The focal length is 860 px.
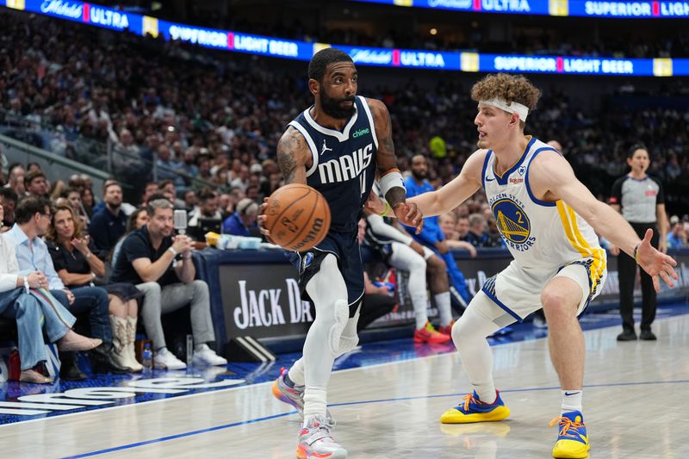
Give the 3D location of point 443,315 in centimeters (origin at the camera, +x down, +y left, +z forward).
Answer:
(98, -113, 980)

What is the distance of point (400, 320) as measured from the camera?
10.2 metres

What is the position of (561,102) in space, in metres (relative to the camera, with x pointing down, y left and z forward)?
(-5.13, -8.72, 34.50)

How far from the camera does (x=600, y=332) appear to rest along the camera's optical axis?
10344 mm

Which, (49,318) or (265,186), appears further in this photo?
(265,186)

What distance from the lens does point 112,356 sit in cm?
716

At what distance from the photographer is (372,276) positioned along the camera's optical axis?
9727 mm

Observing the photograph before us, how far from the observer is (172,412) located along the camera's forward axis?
17.4 feet

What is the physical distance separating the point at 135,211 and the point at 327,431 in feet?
14.7

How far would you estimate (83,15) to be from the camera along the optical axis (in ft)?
72.1

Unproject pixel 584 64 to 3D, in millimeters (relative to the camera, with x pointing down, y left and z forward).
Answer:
(-6522, -9460, 33812)

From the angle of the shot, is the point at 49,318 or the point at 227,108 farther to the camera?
the point at 227,108

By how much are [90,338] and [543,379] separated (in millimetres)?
3603

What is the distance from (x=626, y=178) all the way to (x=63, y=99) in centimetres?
1104

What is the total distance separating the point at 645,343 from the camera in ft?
30.0

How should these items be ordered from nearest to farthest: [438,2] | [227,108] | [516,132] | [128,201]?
1. [516,132]
2. [128,201]
3. [227,108]
4. [438,2]

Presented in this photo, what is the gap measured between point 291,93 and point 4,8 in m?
8.99

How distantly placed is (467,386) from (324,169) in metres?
2.58

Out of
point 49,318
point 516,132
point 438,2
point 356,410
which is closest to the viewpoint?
point 516,132

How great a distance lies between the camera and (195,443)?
4.38 meters

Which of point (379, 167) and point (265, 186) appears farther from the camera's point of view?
point (265, 186)

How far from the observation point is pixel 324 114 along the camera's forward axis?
4539 millimetres

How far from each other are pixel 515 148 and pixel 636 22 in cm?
3546
